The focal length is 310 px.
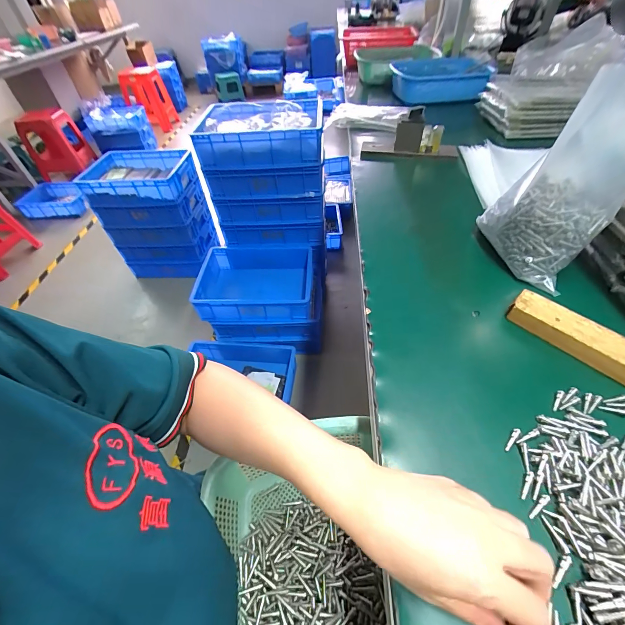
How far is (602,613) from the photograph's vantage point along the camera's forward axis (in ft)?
0.656

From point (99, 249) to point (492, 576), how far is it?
7.291 ft

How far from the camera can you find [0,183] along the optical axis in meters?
1.954

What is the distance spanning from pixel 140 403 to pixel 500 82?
39.01 inches

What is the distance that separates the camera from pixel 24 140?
6.596 feet

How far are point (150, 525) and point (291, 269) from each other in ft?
3.670

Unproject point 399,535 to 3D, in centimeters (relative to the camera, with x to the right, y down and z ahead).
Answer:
(5.4, 13.9, 19.1)

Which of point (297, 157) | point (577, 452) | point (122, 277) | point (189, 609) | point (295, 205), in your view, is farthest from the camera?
point (122, 277)

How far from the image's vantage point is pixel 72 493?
0.515 feet

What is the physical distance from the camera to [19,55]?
183.0 cm

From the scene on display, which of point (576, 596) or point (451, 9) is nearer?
point (576, 596)

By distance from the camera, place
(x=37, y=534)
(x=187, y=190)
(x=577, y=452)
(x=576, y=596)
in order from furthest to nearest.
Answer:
(x=187, y=190)
(x=577, y=452)
(x=576, y=596)
(x=37, y=534)

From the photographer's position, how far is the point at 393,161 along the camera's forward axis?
678 mm

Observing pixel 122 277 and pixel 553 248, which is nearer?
pixel 553 248

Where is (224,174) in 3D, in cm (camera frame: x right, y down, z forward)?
(-29.3, -45.9, 101.8)

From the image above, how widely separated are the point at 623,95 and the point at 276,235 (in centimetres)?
96.3

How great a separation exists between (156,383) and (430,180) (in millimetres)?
641

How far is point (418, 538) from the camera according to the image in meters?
0.188

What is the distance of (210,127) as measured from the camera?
1015 millimetres

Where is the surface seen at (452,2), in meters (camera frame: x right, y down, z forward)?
(0.502, -1.117, 1.102)

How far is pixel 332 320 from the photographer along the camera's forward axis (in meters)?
1.335

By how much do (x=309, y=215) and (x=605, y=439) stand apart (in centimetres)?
100.5

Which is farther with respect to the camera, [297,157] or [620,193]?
[297,157]
